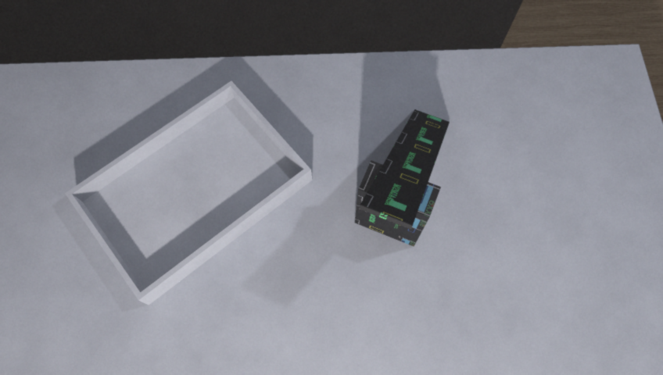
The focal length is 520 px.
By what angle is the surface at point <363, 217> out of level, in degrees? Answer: 90
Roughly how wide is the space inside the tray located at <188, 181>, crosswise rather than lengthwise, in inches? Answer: 5.3
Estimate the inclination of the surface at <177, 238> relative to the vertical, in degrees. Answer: 90
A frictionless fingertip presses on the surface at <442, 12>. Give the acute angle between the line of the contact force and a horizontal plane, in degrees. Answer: 0
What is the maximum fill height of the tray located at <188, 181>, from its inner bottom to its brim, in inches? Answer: 0.9
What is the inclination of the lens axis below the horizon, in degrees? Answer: 68
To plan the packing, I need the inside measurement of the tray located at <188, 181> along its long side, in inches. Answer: 8.1
